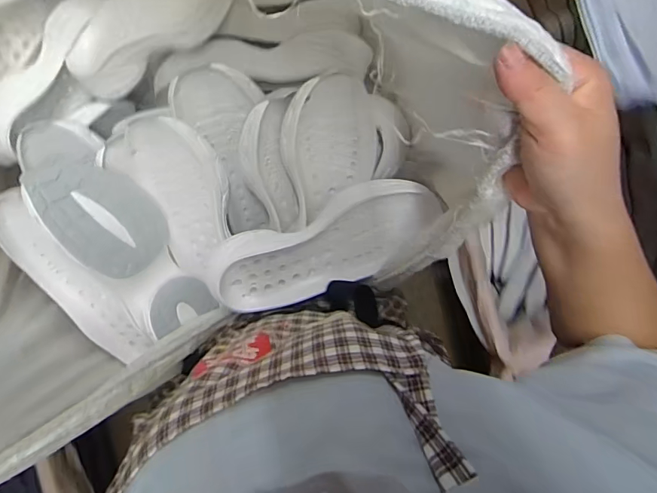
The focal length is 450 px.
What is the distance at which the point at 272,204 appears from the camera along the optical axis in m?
0.536

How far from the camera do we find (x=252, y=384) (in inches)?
10.89

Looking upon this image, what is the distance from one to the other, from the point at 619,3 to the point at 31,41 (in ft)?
2.296

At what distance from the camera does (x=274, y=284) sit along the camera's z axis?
51.0cm

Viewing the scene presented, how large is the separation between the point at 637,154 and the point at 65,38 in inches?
27.92

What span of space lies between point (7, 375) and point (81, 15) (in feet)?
1.325

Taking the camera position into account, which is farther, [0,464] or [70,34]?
[70,34]

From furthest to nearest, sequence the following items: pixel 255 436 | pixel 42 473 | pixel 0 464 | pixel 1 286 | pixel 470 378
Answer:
1. pixel 42 473
2. pixel 1 286
3. pixel 0 464
4. pixel 470 378
5. pixel 255 436

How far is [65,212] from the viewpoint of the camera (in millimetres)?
439

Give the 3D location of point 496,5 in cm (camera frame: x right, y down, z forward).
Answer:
(8.7, -12.4, 23.0)

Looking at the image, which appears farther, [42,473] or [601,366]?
[42,473]

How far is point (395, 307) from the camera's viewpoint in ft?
1.805

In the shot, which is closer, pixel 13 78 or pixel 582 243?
pixel 582 243

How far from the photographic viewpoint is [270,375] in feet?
0.916

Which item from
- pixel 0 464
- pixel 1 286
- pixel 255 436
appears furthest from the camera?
pixel 1 286

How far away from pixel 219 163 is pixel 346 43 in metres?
0.196

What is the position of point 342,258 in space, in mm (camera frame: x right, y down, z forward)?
(16, 13, 515)

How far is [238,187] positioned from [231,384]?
32.6 centimetres

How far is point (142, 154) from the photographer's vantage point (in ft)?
1.618

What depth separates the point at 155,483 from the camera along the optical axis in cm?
25.0

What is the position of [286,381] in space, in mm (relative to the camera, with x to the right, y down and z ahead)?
(-25, 81, 267)

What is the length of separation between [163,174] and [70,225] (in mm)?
113

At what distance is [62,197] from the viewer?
1.451 ft
